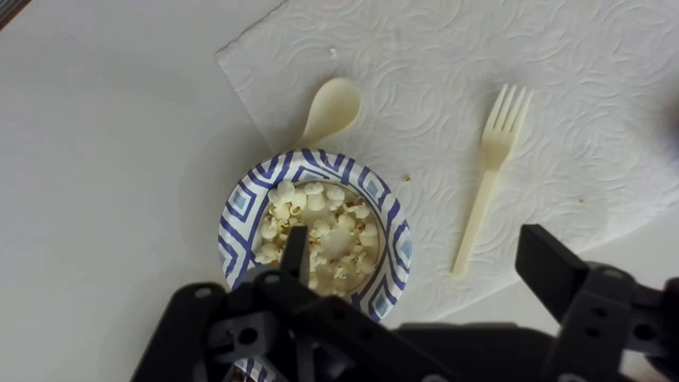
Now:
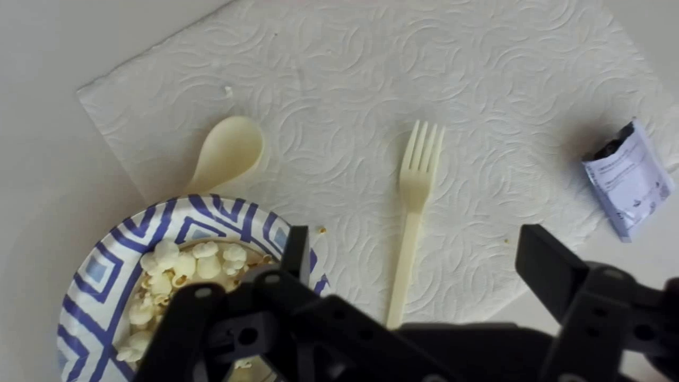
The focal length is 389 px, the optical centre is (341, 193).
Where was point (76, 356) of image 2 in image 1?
[230, 257]
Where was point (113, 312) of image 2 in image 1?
[251, 229]
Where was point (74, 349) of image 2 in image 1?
[228, 252]
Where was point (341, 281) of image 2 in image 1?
[421, 222]
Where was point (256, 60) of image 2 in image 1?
[358, 23]
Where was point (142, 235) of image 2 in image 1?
[269, 177]
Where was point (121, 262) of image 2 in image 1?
[255, 195]
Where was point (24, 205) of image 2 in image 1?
[187, 144]
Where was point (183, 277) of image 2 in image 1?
[298, 207]
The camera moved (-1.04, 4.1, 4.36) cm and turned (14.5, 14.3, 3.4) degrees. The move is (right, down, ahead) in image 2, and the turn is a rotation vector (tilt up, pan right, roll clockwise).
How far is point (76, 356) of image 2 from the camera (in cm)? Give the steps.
In image 1: (230, 257)
Lens distortion: small
Corrected for the turn = (230, 257) rotated by (-14.5, -14.3, -3.4) degrees = (106, 392)
Disparity in y = 392 - 356 = 36 px
Pixels from centre = 392 - 193 = 199 px
Depth = (focal length * move down - pixels from centre * move ahead) / disparity = (389 * 4.1 - 199 * 4.36) / 36 = (1594.9 - 867.64) / 36 = 727.26 / 36 = 20.2 cm
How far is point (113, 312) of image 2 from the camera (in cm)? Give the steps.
In image 1: (251, 229)
Lens distortion: small
Corrected for the turn = (251, 229) rotated by (-14.5, -14.3, -3.4) degrees = (136, 352)
Disparity in y = 352 - 312 = 40 px
Pixels from centre = 352 - 193 = 159 px
Depth = (focal length * move down - pixels from centre * move ahead) / disparity = (389 * 4.1 - 159 * 4.36) / 40 = (1594.9 - 693.24) / 40 = 901.66 / 40 = 22.5 cm
